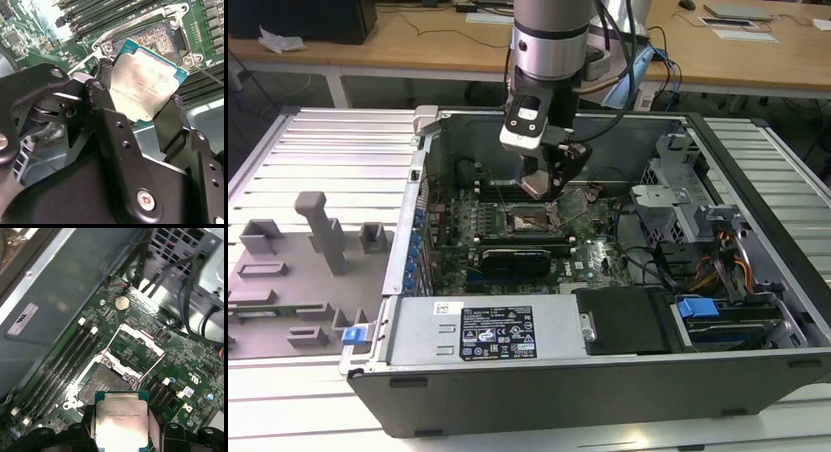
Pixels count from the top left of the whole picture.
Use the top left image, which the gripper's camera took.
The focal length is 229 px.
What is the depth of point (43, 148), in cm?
35.0
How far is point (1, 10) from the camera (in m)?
0.219
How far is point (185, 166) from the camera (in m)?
0.102
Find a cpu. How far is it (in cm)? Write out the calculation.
Pixel: (146, 83)
Edge pixels: (112, 68), (168, 100)
Size in the image = sqrt((168 - 112)^2 + (100 - 68)^2) = 64 px
Actual size ≈ 4.2 cm
Distance from the camera = focal length * actual size / size in the image = 229 * 4.2 / 64 = 15.0 cm
